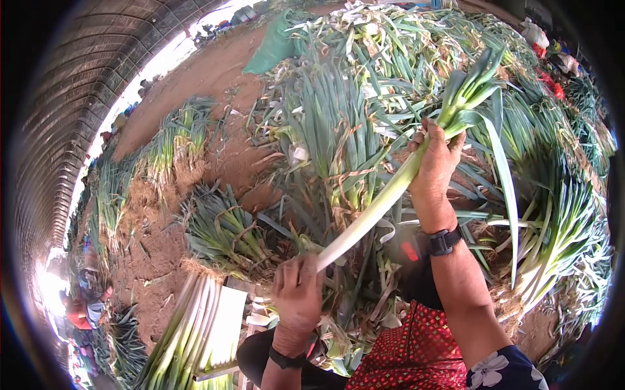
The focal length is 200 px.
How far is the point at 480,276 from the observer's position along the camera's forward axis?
0.22m

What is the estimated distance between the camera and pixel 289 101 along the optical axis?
1141mm

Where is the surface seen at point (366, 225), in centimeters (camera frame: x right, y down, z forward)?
(6.8, 3.5, 28.1)

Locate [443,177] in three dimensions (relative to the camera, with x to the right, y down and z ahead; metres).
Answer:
(0.172, -0.033, 0.234)

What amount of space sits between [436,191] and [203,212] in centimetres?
107.3

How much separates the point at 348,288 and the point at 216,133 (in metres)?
1.65

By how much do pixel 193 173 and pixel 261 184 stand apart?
0.66 meters

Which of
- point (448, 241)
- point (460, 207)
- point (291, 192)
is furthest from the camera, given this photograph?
point (291, 192)

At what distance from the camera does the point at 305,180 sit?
3.283 feet

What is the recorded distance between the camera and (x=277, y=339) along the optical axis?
0.898ft

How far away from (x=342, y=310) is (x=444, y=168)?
2.051 ft

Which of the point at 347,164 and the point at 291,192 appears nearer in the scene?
the point at 347,164

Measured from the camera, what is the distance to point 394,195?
271mm

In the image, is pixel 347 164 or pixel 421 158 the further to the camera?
pixel 347 164

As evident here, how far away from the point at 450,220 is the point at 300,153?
87.6 centimetres

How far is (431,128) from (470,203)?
69.8 cm

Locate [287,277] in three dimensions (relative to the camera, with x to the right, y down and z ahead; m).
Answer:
(-0.045, 0.109, 0.272)

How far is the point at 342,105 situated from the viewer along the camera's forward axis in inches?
39.75

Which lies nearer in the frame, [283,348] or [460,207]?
[283,348]

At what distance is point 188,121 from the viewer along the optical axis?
150.2cm

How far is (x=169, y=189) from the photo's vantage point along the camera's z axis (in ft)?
4.28

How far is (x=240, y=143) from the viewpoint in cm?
140.0

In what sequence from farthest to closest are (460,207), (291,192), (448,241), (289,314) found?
(291,192)
(460,207)
(289,314)
(448,241)
